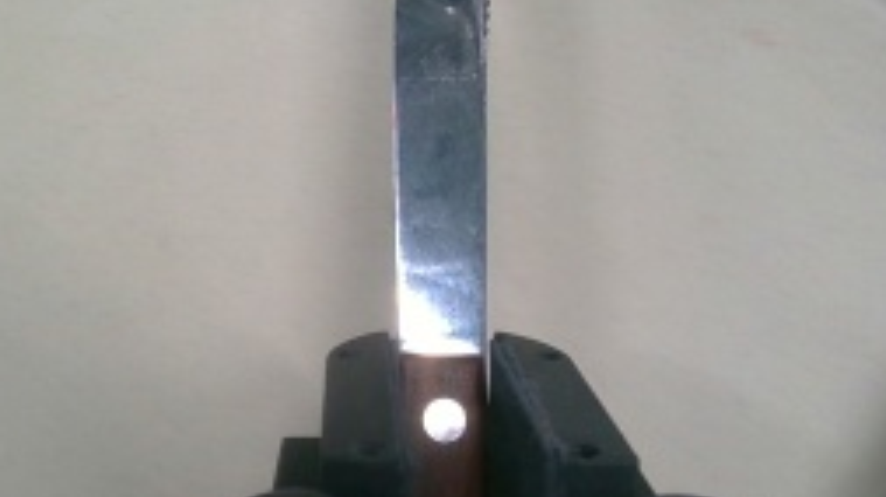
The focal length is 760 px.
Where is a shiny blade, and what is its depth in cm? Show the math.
Position in the image: (457, 281)
Opposite edges: (397, 145), (485, 145)
Apparent size = 485 - 397 = 88 px
Real size: about 1.1 cm
Distance from the camera = focal length * real size / apparent size = 760 * 1.1 / 88 = 9.5 cm
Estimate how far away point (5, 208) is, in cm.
16.1
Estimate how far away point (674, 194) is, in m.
0.148
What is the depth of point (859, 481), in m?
0.133
